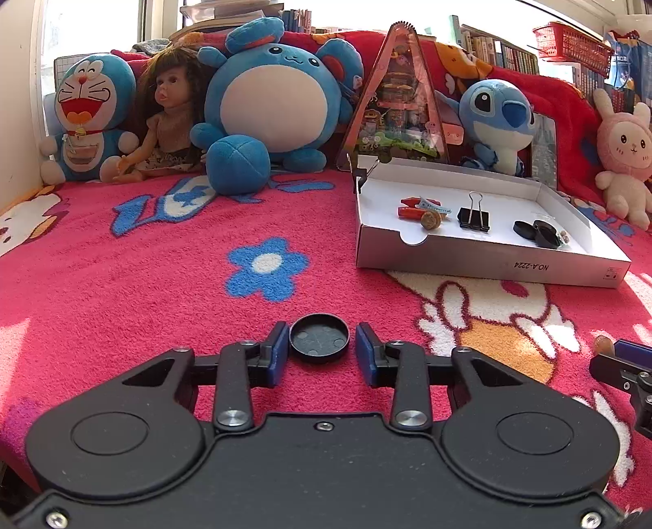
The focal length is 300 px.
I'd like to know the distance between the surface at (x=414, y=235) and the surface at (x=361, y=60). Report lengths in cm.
Straight-line distance, the surface at (x=414, y=235) to the surface at (x=361, y=60): 30.9 cm.
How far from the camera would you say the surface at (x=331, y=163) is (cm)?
The surface at (x=331, y=163) sits 47.0 cm from the camera.
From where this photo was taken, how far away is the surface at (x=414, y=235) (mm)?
The camera sees the surface at (x=414, y=235) at a depth of 272 mm.
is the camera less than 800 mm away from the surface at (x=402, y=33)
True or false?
True.
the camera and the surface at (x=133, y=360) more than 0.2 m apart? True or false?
False.
